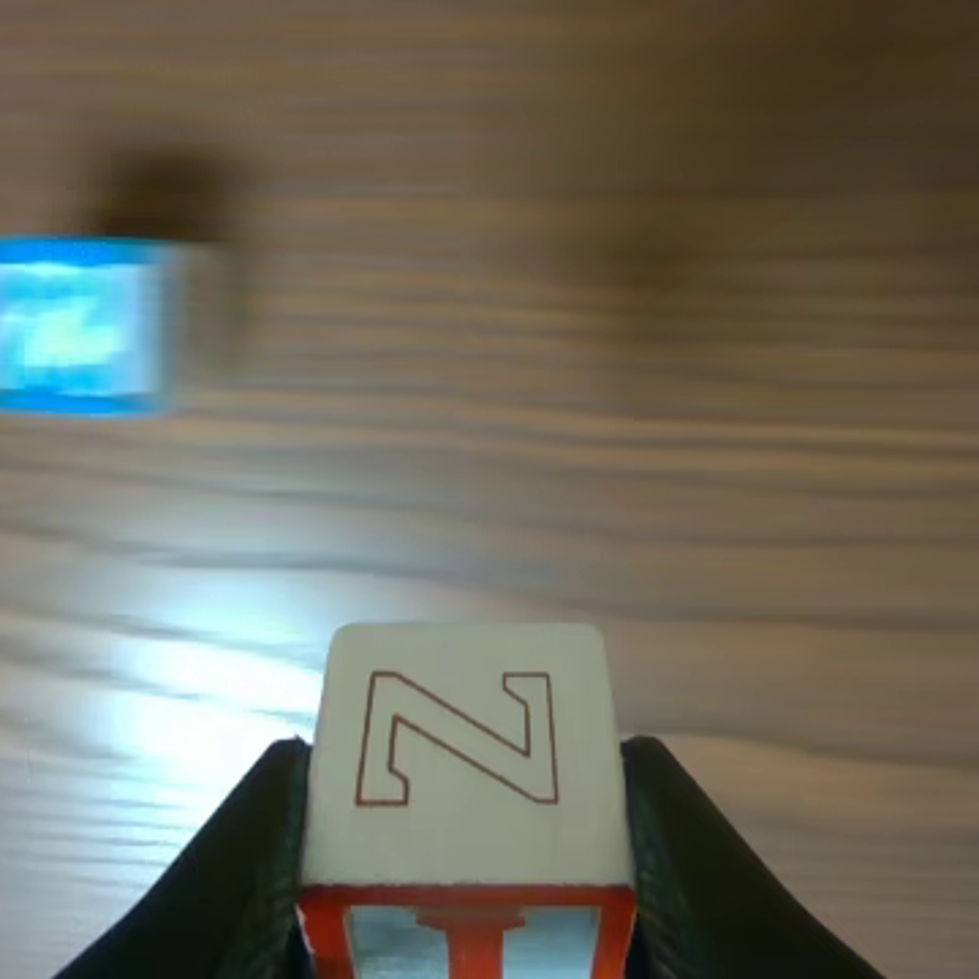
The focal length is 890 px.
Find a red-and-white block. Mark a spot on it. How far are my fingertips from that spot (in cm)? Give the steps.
Where the fingertips would meet: at (449, 809), depth ≈ 9.5 cm
Red-and-white block: at (469, 866), depth ≈ 7.9 cm
Ahead = object depth − fingertip depth = 7.9 − 9.5 = -1.6 cm
Right of the fingertips ≈ 0.2 cm
Down from the fingertips ≈ -0.1 cm
Total distance = √(ahead² + right² + down²) = √((-1.6)² + 0.2² + (-0.1)²) = 1.6 cm
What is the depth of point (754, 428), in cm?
17.1
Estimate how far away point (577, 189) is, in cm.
16.5
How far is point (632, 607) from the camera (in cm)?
18.2
